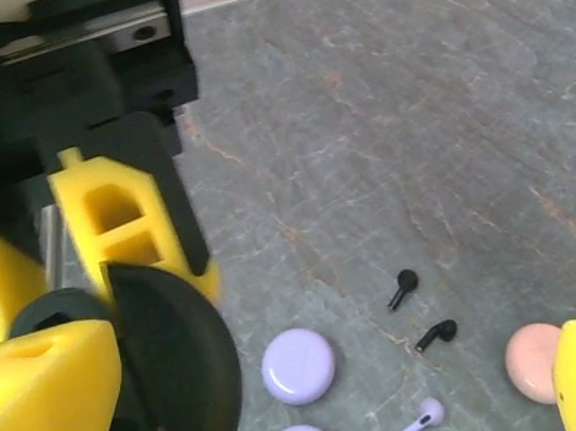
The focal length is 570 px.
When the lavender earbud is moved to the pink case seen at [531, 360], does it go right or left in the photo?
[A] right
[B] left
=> A
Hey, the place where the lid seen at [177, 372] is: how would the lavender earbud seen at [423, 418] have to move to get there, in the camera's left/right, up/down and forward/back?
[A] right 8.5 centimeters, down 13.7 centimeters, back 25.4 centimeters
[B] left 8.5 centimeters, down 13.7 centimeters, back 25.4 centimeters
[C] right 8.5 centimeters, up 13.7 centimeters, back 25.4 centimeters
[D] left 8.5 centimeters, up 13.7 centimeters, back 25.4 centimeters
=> D
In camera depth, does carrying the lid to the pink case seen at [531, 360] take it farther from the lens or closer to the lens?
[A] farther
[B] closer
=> A
